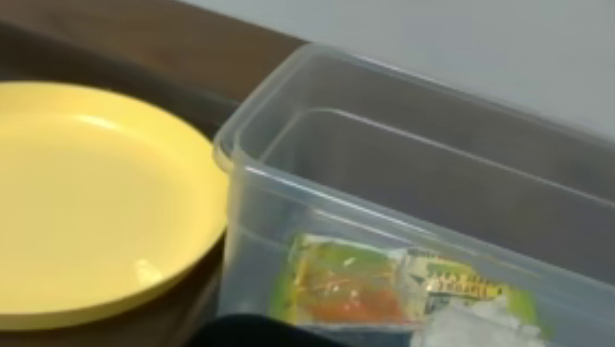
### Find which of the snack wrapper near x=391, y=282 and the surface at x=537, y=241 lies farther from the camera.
the surface at x=537, y=241

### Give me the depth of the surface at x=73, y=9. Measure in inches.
23.1 in

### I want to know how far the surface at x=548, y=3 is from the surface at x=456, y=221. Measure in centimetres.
26.9 cm

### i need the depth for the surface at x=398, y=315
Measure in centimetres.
29.9 cm

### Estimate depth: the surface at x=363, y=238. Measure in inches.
10.4 in

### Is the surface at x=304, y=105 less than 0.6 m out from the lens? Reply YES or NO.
YES

